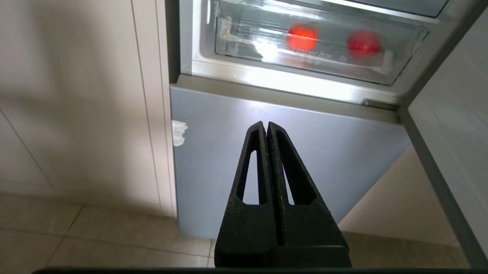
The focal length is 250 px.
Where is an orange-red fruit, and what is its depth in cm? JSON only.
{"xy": [302, 37], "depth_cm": 57.0}
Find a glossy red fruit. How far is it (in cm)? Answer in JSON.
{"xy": [364, 42], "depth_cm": 56.7}
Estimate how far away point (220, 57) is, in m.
0.601
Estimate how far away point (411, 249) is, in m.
1.266
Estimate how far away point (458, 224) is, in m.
0.417
